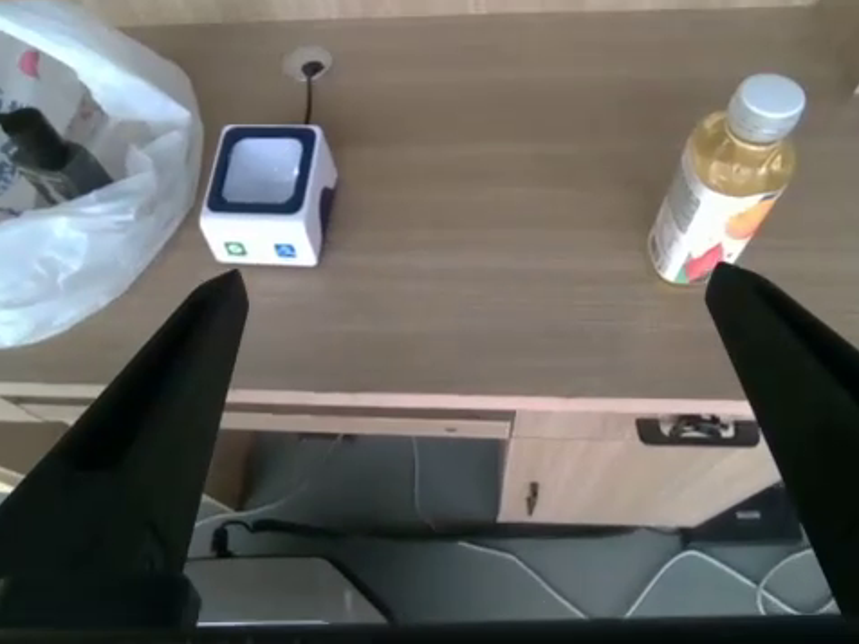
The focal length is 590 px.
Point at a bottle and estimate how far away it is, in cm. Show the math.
Position in the image: (719, 184)
Edge pixels: (680, 159), (777, 200)
Size in the image = sqrt((777 - 680)^2 + (200 - 159)^2) = 105 px
True size ≈ 6.8 cm
Depth = focal length * true size / size in the image = 590 * 6.8 / 105 = 38.2 cm
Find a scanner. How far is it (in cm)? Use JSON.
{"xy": [267, 193], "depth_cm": 50.1}
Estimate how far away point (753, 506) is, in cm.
107.9
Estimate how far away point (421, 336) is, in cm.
49.3
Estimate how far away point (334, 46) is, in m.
0.681
